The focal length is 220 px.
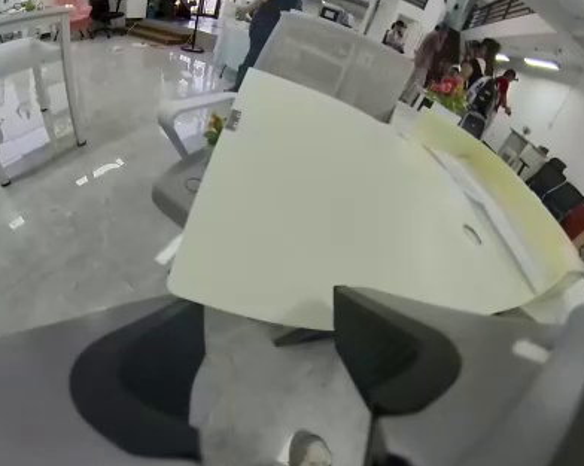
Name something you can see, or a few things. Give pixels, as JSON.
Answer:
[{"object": "bench", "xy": [8, 43]}]

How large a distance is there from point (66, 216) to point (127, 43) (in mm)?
3913

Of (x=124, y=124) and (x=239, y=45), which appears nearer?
(x=124, y=124)

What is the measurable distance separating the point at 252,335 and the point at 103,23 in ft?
18.688

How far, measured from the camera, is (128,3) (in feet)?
7.654

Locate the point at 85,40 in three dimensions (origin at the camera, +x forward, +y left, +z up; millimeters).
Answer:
(1972, 3665, 3235)

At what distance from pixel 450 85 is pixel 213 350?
1.112 m

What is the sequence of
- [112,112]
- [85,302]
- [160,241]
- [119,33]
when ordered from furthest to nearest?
[119,33] → [112,112] → [160,241] → [85,302]

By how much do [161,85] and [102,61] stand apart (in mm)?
1253

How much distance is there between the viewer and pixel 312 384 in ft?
2.578

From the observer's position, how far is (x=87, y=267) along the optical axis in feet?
2.157

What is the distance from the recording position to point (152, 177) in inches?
39.99

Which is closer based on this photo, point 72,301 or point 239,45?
point 72,301

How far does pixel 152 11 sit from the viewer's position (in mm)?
2975

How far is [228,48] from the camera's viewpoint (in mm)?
1811

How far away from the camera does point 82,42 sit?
1.908m

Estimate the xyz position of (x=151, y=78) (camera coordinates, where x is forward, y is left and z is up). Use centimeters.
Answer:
(173.8, 153.3, 164.1)

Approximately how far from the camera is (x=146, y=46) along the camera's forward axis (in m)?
2.371
